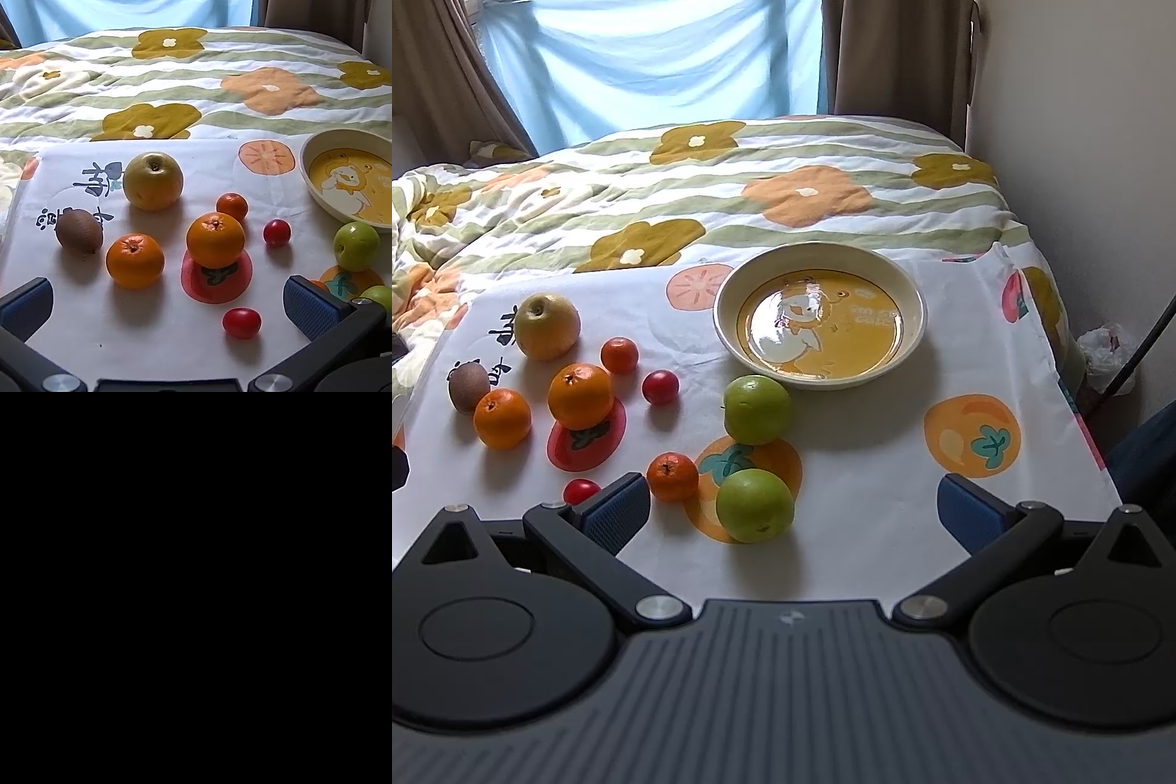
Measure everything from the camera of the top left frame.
Looking at the kiwi located at (x=78, y=231), how wide is it?
=> Side to side, the width of the kiwi located at (x=78, y=231) is about 0.055 meters.
What's the yellow pear located at (x=154, y=181)'s width?
=> The real width of the yellow pear located at (x=154, y=181) is roughly 0.072 meters.
closest to cam between the yellow pear located at (x=154, y=181) and the flowered quilt located at (x=126, y=96)?
=> Of the flowered quilt located at (x=126, y=96) and the yellow pear located at (x=154, y=181), the one nearer the lens is the yellow pear.
